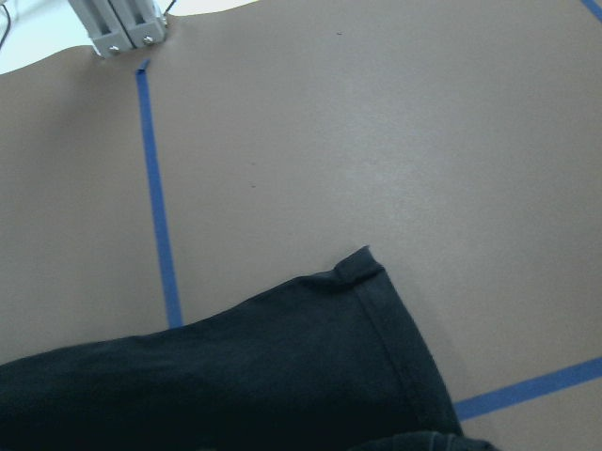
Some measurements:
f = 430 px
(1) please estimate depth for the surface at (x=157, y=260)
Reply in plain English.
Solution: 309 mm.
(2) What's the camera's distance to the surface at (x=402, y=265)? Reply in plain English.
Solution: Approximately 287 mm.
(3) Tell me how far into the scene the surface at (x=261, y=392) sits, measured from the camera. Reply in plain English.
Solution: About 250 mm from the camera.
